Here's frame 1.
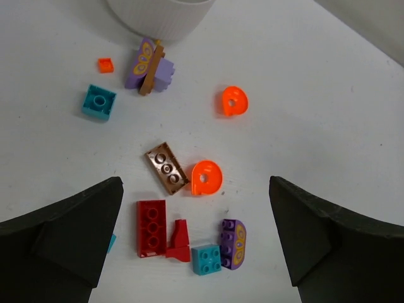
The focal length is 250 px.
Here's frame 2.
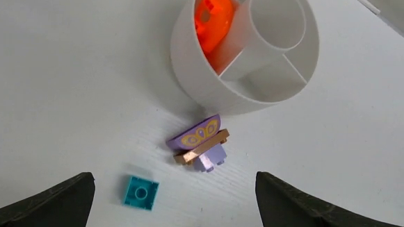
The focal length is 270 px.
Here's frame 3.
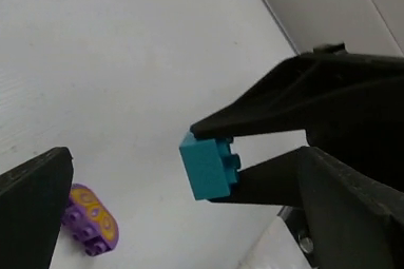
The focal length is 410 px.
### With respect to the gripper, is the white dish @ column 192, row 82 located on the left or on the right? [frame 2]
right

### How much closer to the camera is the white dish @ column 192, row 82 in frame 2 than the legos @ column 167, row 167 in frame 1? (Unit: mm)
45 mm

